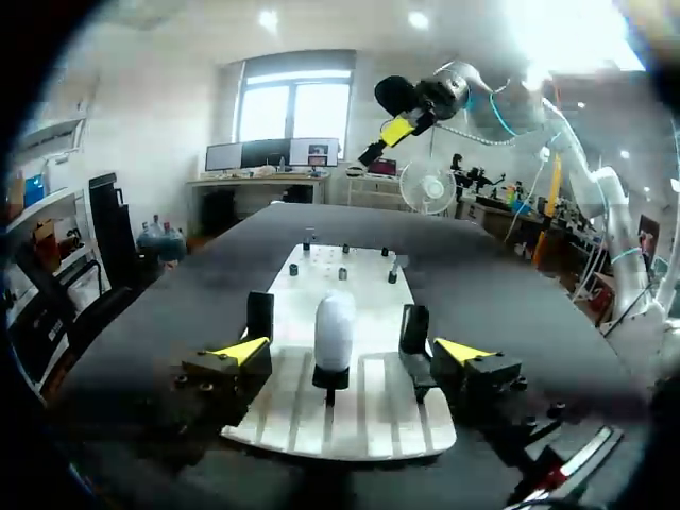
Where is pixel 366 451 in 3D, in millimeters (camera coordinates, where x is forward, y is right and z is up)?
(90, 9, -105)

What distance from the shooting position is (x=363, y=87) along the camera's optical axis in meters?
2.177

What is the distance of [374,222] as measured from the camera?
54.0 centimetres

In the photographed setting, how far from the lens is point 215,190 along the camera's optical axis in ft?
8.372

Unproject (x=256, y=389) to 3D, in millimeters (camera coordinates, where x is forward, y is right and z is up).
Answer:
(88, -45, -62)

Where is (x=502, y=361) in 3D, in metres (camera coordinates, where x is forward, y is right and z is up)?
(0.062, 0.055, -0.037)

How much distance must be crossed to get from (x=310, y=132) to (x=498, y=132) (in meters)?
2.705

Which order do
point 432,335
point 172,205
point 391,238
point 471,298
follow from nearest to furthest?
1. point 432,335
2. point 471,298
3. point 391,238
4. point 172,205

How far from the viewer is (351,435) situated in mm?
99

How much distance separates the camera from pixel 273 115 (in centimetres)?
240.4

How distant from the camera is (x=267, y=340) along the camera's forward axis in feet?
0.343

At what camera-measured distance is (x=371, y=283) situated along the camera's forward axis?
0.263 meters

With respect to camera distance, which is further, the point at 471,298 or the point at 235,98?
the point at 235,98

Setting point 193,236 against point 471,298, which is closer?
point 471,298

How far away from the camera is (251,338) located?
0.489 feet

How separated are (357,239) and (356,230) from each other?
0.201ft

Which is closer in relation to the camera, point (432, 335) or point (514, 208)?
point (432, 335)

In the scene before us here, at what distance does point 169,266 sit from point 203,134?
1.858 m

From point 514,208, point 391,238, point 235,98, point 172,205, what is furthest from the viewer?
point 235,98

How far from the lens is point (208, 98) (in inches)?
75.74

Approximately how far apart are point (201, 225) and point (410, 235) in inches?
116.72

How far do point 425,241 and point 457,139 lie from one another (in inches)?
105.84

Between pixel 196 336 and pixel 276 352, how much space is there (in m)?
0.084
